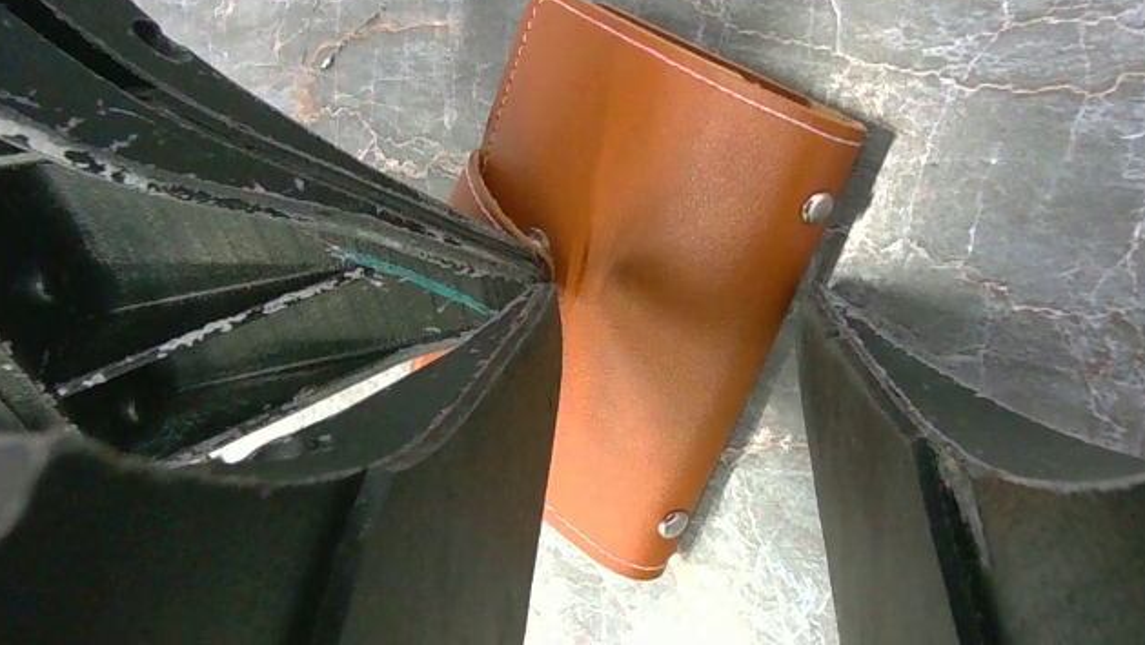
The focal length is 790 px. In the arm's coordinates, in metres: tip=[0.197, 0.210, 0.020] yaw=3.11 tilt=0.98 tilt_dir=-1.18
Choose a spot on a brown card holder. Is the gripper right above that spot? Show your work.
Brown card holder: pixel (661, 166)
Spot straight below the gripper: (686, 297)
Error right in the picture ≈ -0.004 m
Error up in the picture ≈ 0.026 m
Picture right, in the arm's axes = (cos(yaw), sin(yaw)) = (cos(3.11), sin(3.11)) = (-1.000, 0.032)
Picture up, in the arm's axes = (-sin(yaw), cos(yaw)) = (-0.032, -1.000)
Move = error right × picture right + error up × picture up = -0.004 × (-1.000, 0.032) + 0.026 × (-0.032, -1.000) = (0.003, -0.026) m
New position = tip + move = (0.197, 0.210) + (0.003, -0.026) = (0.200, 0.184) m
Distance to move = √(0.003² + (-0.026)²) = 0.026 m
Lined up (within 0.02 m)? 0.026 ≥ 0.02, so no
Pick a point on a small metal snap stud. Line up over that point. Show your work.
Small metal snap stud: pixel (818, 206)
Spot straight below the gripper: (686, 297)
Error right in the picture ≈ 0.025 m
Error up in the picture ≈ 0.018 m
Picture right, in the arm's axes = (cos(yaw), sin(yaw)) = (cos(3.11), sin(3.11)) = (-1.000, 0.032)
Picture up, in the arm's axes = (-sin(yaw), cos(yaw)) = (-0.032, -1.000)
Move = error right × picture right + error up × picture up = 0.025 × (-1.000, 0.032) + 0.018 × (-0.032, -1.000) = (-0.026, -0.017) m
New position = tip + move = (0.197, 0.210) + (-0.026, -0.017) = (0.171, 0.193) m
Distance to move = √((-0.026)² + (-0.017)²) = 0.031 m
Lined up before the move (within 0.02 m)? 0.031 ≥ 0.02, so no
